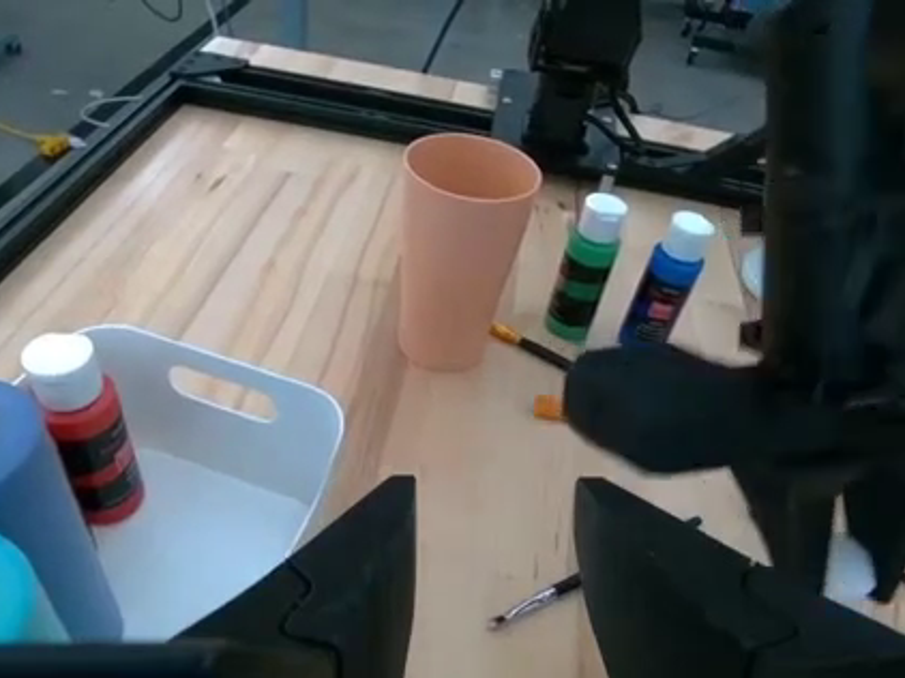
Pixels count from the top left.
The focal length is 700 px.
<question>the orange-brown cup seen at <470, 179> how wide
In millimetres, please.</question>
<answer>Somewhere near 65 mm.</answer>
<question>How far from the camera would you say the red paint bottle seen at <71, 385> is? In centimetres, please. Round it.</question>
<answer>It's 26 cm away.</answer>
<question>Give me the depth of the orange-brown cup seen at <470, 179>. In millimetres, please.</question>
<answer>That's 419 mm.</answer>
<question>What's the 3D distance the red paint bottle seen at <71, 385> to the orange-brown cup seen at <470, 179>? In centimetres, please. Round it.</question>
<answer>Around 26 cm, point to point.</answer>
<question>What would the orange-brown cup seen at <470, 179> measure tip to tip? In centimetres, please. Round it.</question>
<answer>Roughly 14 cm at its longest.</answer>
